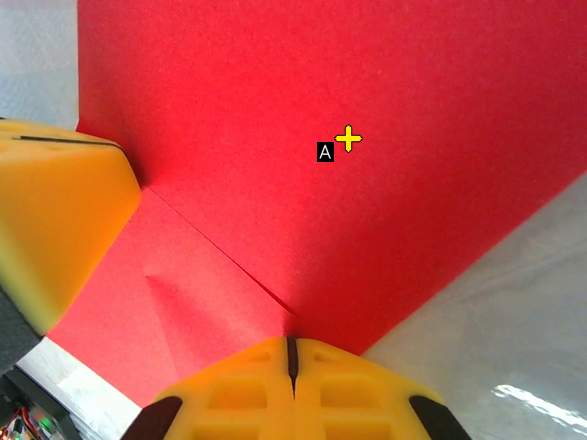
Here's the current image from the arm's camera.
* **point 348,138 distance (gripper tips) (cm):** 6.0
